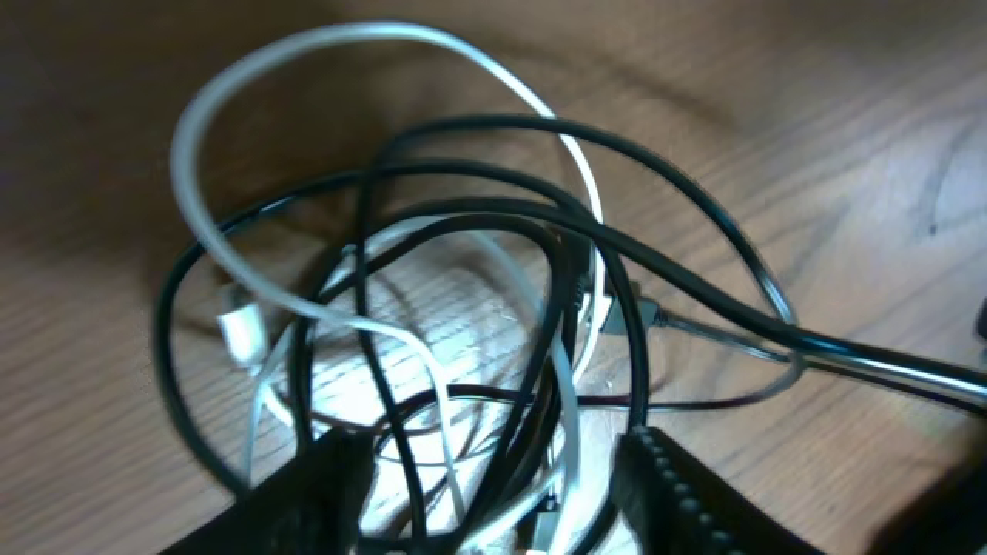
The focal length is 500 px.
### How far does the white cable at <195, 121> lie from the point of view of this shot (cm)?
13.0 cm

